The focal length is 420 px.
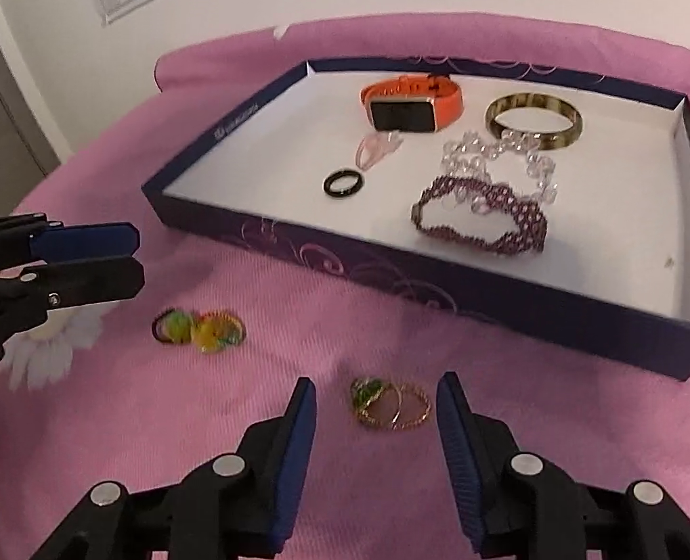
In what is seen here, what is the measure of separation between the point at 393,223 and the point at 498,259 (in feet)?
0.18

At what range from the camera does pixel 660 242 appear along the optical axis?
0.15 metres

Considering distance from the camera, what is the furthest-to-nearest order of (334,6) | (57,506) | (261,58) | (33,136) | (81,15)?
(33,136) → (81,15) → (261,58) → (334,6) → (57,506)

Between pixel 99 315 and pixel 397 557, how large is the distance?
205 millimetres

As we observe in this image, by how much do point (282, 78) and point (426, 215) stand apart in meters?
0.20

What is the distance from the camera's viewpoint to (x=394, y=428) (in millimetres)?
132

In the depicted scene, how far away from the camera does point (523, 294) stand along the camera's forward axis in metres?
0.12

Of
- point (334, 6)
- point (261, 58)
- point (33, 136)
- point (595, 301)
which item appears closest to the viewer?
point (595, 301)

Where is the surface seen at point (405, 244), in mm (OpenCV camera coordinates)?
(27, -16, 186)

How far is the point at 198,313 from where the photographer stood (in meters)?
0.19

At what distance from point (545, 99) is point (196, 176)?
0.24 meters

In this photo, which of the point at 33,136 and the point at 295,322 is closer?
the point at 295,322

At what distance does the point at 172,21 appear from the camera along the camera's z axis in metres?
0.50

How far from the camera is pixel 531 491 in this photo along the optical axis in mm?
66

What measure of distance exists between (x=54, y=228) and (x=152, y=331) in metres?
0.08

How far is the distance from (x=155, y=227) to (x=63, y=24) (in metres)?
0.86

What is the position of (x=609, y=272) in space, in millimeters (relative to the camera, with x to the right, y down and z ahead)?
(109, -4, 148)

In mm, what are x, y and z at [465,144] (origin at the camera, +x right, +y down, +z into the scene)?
(69, -79, 223)

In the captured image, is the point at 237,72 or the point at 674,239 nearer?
the point at 674,239

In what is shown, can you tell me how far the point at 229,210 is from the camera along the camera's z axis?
0.19 meters

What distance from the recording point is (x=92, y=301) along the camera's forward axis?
14.5 cm

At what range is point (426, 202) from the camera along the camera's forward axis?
201 millimetres

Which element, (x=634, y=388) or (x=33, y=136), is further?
(x=33, y=136)
